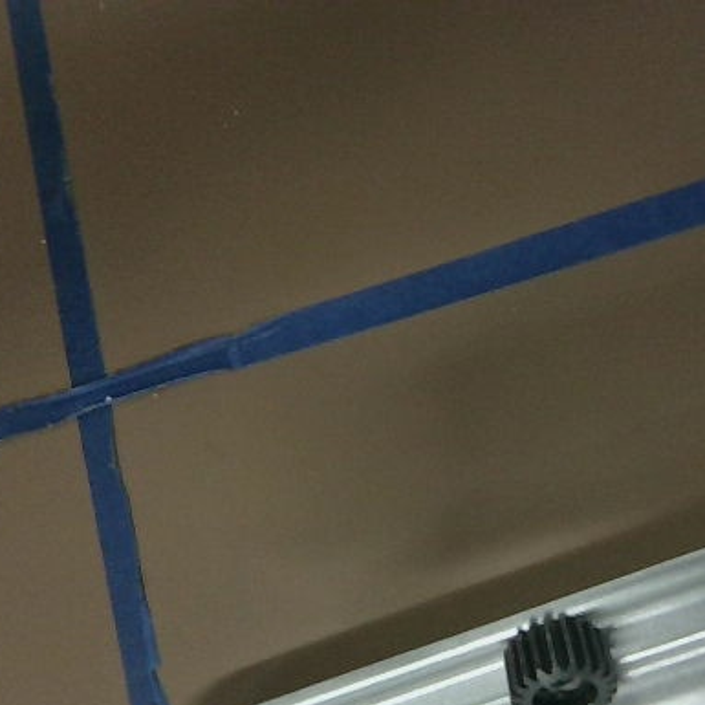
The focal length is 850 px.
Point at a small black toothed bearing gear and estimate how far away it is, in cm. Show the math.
Pixel: (563, 669)
Edge pixels: (509, 680), (608, 653)
Size in pixels = sqrt((608 - 509)**2 + (680 - 653)**2) = 103 px
Physical size ~ 2.0 cm
Distance = focal length * physical size / size in pixels = 850 * 2.0 / 103 = 16.5 cm
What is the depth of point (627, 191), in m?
0.19
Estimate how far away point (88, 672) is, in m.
0.21
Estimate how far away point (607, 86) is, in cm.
19.6
